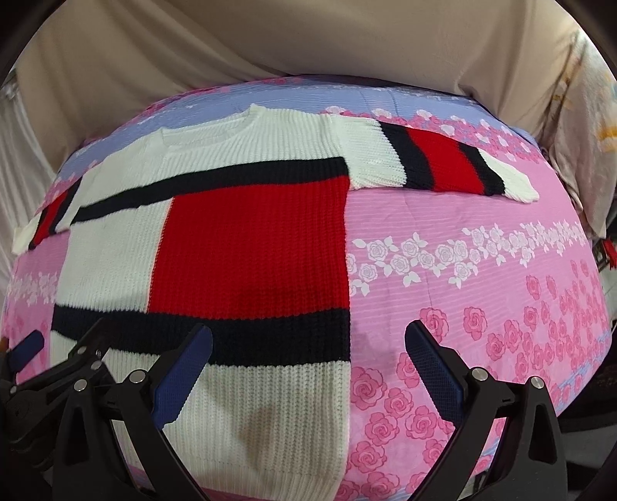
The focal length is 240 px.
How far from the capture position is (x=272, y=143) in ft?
1.044

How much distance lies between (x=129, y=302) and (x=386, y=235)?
0.297 metres

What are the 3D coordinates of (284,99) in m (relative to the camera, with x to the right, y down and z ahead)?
(-0.052, -0.323, 0.406)

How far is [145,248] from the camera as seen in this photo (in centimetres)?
23.9

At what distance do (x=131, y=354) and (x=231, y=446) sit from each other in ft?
0.443

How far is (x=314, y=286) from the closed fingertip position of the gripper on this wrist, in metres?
0.089

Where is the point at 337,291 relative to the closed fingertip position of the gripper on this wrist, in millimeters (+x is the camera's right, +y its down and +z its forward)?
(24, -7, 84)

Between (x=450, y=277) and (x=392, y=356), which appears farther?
(x=450, y=277)

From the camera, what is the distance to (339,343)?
0.190 m

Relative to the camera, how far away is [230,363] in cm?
18.4

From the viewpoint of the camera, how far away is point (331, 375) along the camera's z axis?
0.175m

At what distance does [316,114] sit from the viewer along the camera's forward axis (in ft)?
1.152

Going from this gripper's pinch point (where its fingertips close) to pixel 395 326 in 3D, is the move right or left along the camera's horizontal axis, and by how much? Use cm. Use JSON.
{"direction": "right", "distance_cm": 7.9}

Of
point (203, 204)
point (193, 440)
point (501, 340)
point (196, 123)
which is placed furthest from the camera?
point (196, 123)

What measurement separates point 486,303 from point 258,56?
2.147ft

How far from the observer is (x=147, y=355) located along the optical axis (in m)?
0.181

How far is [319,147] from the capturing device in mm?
310

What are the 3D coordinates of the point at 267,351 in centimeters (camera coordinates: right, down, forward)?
(-3.6, 7.9, 19.1)

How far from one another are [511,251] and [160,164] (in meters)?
0.543

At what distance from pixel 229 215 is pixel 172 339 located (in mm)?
147

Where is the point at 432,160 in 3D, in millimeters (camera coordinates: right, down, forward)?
(185, -147, 304)

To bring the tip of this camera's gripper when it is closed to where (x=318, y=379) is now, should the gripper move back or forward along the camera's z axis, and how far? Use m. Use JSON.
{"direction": "forward", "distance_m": 0.048}

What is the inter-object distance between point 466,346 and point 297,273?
0.190 m

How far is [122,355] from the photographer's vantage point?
177 mm

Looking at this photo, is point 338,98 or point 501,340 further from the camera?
point 338,98

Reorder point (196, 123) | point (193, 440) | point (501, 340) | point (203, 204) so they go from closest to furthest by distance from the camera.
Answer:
point (193, 440) < point (501, 340) < point (203, 204) < point (196, 123)

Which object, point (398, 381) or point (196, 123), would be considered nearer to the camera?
point (398, 381)
